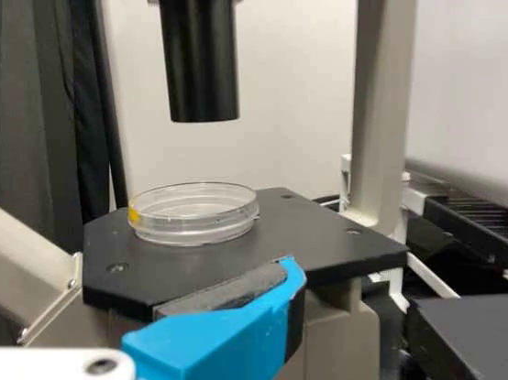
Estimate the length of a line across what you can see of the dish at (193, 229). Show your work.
True size ≈ 9.1 cm
Opposite edges: (127, 218), (258, 210)
Size in pixels = √((258 − 127)² + (218 − 210)²) = 131 px
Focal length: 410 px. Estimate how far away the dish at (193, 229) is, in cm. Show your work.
Depth = focal length × true size ÷ size in pixels = 410 × 9.1 ÷ 131 = 28.5 cm
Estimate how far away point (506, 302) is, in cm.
22.1
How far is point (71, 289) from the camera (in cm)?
25.3
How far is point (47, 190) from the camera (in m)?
0.807
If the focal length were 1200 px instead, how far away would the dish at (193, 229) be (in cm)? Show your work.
Depth = focal length × true size ÷ size in pixels = 1200 × 9.1 ÷ 131 = 83.4 cm
